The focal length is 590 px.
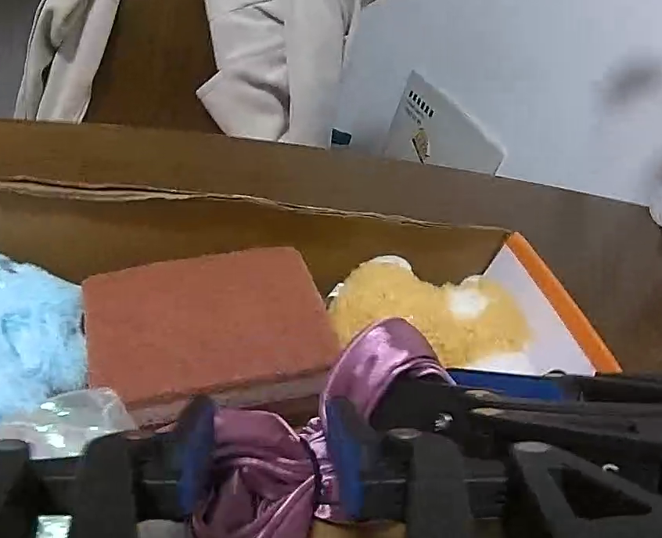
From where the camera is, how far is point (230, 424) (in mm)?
186

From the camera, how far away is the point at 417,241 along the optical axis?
29.5 centimetres

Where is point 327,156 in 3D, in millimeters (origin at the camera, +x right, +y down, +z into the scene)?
(-2, -93, 481)

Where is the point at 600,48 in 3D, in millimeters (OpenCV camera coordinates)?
(478, -378, 894)

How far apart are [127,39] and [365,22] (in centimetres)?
102.2

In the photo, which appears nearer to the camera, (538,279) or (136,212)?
(136,212)

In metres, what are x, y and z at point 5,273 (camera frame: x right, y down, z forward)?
(-0.133, 0.002, 0.214)

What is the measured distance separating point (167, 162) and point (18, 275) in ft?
0.645

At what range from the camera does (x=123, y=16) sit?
802 mm

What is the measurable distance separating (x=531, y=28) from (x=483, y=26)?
16.2 centimetres

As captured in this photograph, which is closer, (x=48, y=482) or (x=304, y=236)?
(x=48, y=482)

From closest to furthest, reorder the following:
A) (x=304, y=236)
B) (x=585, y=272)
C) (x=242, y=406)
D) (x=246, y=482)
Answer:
(x=246, y=482) → (x=242, y=406) → (x=304, y=236) → (x=585, y=272)

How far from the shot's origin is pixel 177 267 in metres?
0.247

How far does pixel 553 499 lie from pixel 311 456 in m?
0.133

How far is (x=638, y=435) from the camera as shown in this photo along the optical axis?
11.5 cm

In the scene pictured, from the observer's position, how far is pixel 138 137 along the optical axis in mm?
410

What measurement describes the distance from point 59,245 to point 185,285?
0.062 meters

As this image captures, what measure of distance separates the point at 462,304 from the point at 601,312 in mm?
223

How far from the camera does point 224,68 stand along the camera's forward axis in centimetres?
86.8

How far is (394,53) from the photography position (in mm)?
1522

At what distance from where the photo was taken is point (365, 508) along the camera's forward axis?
0.099 m

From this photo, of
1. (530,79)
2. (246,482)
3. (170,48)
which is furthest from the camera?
(530,79)

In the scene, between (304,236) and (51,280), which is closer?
(51,280)
